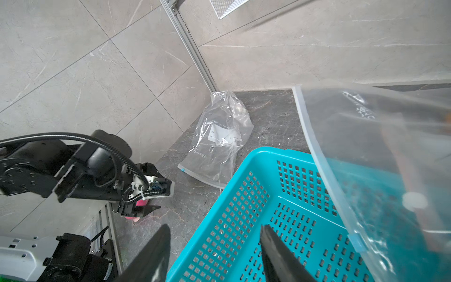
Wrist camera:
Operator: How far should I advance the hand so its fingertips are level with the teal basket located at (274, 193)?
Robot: 18.6 centimetres
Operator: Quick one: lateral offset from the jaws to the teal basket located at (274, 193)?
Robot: right by 11.7 centimetres
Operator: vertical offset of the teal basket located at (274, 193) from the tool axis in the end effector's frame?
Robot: down by 14.8 centimetres
